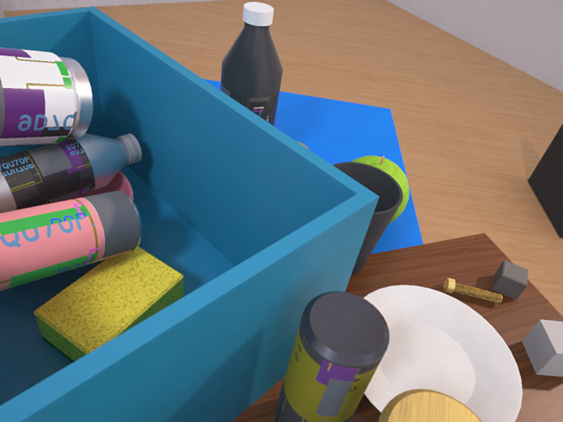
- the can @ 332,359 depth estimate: 257 mm.
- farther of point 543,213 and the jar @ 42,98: Point 543,213.
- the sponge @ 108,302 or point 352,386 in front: Point 352,386.
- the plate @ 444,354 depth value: 423 mm.
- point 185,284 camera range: 442 mm.
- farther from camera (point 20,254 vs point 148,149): Point 148,149.
